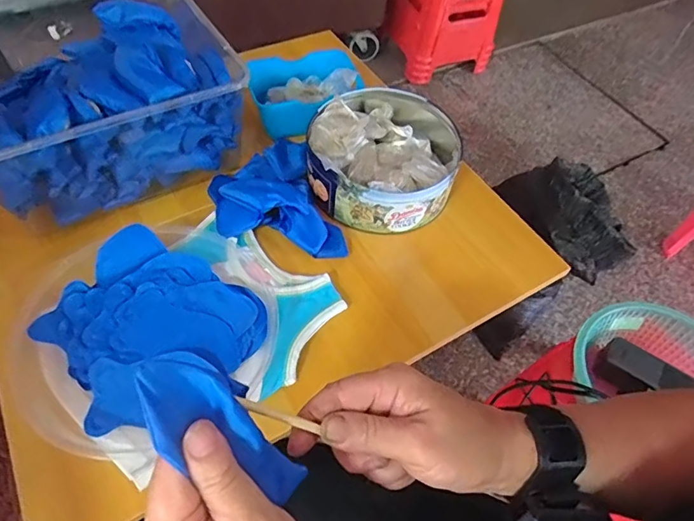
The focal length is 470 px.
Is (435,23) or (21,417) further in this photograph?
(435,23)

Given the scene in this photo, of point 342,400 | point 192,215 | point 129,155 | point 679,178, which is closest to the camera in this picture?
point 342,400

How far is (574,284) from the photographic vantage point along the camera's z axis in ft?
3.625

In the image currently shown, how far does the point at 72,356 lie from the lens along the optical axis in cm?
44.2

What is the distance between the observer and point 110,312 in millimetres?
463

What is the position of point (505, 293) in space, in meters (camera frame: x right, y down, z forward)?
(0.180, 0.038, 0.538)

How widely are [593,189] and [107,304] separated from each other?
99.3 centimetres

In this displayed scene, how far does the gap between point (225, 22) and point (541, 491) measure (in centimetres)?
128.9

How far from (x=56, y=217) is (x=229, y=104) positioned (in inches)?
9.06

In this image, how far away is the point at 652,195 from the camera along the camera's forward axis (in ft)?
4.171

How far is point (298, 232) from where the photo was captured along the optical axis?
1.788 feet

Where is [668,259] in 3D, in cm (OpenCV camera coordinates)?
(78.2, -0.2, 115.4)

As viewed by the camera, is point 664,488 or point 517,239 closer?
point 664,488

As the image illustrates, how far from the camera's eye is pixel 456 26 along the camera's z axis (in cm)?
137.3

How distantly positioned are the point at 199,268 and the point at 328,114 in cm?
25.2

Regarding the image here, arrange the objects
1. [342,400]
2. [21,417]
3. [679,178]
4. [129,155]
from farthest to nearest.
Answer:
1. [679,178]
2. [129,155]
3. [21,417]
4. [342,400]

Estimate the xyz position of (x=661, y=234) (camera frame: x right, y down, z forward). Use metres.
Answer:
(0.789, -0.066, 1.191)

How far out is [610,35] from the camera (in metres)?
1.676

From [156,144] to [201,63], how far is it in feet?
0.360

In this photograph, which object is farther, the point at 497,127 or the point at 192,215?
the point at 497,127

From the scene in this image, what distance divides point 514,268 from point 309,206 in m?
0.254

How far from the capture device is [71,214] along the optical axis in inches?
20.65

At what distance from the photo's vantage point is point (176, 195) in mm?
584
